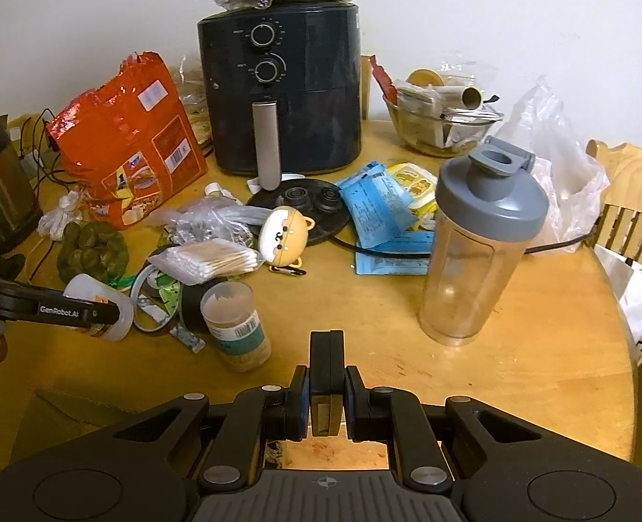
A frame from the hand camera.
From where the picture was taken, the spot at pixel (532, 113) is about 0.38m away.
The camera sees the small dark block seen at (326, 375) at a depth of 0.12m.
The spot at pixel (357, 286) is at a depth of 0.39m.
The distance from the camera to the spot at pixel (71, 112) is 0.34m.
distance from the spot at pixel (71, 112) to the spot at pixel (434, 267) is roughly 0.47m
